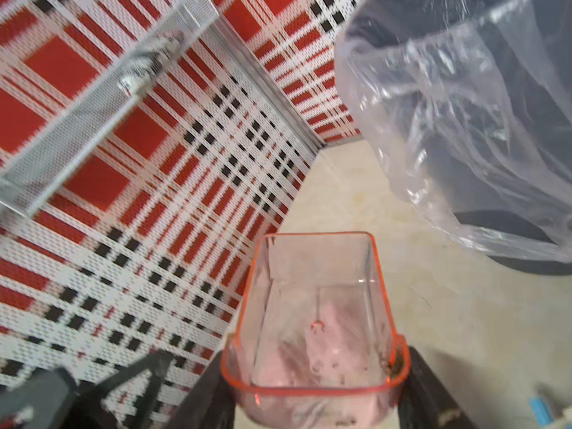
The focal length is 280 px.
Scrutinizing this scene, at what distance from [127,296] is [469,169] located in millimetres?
586

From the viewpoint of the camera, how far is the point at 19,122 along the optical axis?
1.564ft

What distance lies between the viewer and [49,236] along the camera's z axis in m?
0.49

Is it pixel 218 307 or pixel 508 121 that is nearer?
pixel 508 121

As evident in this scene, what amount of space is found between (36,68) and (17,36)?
0.05 m

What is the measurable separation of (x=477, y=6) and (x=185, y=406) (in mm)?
376

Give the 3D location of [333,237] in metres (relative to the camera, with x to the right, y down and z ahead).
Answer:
(0.024, 0.010, 0.135)

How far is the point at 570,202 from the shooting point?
0.554 feet

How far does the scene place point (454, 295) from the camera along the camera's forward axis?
1.118 ft

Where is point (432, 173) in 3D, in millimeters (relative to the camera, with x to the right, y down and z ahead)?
(112, -29, 205)

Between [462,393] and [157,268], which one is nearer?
[462,393]

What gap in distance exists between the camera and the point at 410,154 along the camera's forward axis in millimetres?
214

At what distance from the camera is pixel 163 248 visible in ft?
1.96

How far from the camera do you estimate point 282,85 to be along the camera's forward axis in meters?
0.72

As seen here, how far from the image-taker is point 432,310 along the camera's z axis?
0.35m

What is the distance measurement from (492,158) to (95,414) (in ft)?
1.09

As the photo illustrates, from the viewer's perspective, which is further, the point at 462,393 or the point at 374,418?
the point at 462,393

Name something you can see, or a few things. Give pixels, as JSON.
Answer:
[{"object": "clear pink tray", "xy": [313, 308]}]
